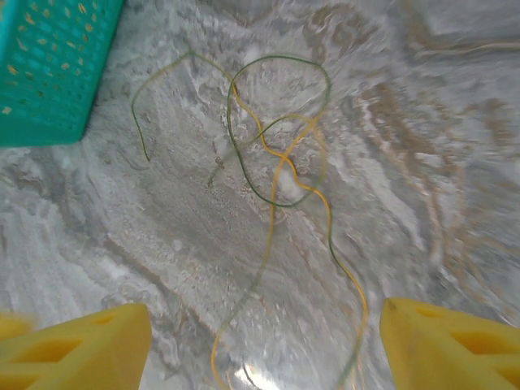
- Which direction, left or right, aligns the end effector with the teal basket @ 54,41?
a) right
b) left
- b)
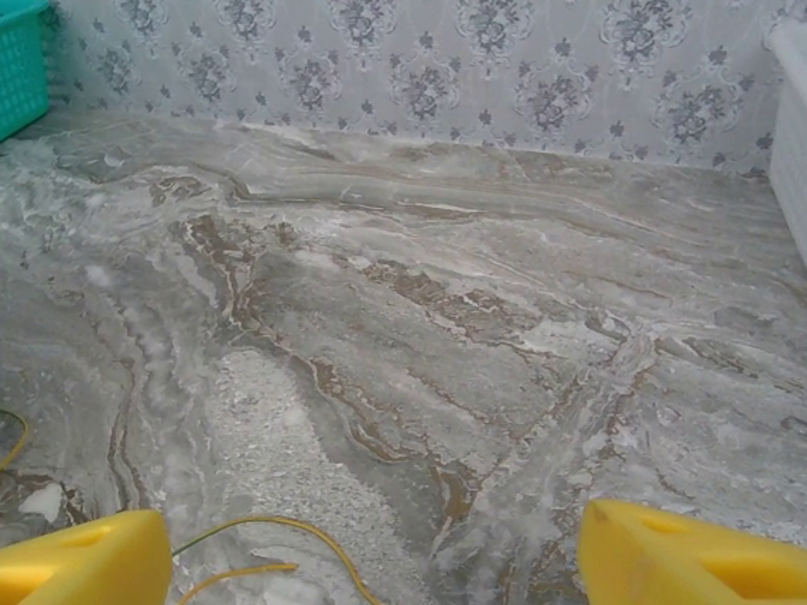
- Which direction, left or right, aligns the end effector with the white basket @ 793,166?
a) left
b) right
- b)
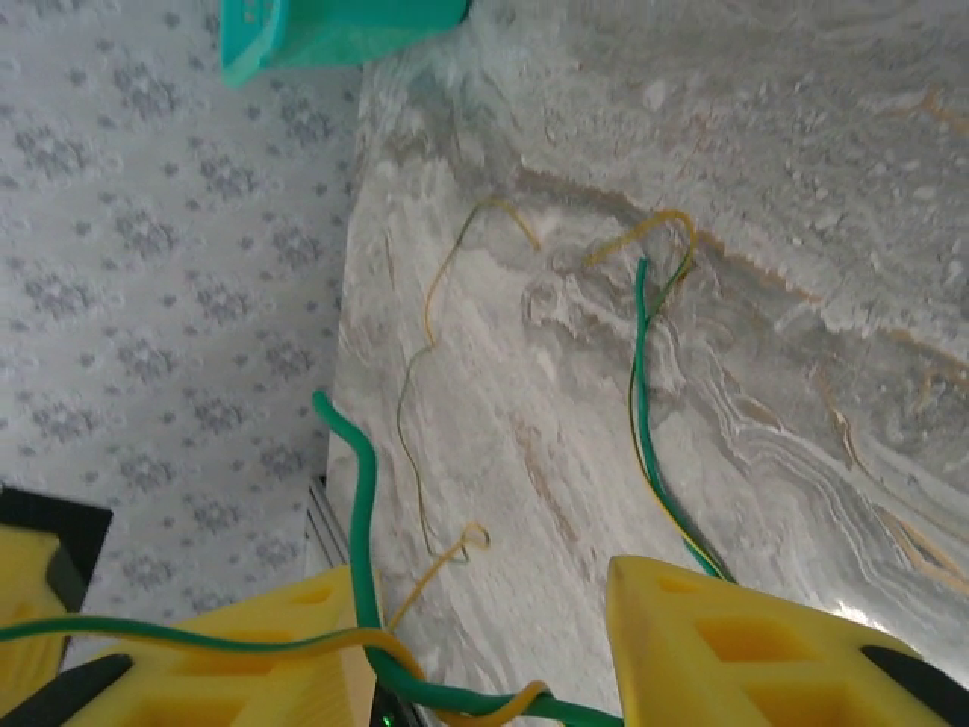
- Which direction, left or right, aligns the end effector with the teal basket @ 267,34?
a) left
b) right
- a)
